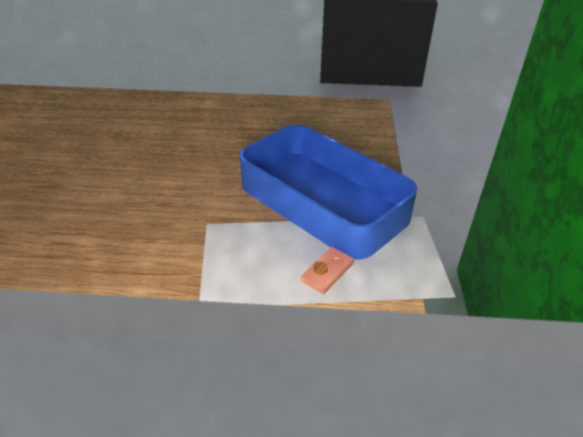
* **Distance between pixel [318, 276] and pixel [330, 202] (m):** 0.220
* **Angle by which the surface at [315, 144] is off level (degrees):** 90
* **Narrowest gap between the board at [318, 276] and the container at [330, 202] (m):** 0.005
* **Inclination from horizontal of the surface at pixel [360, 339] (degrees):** 0
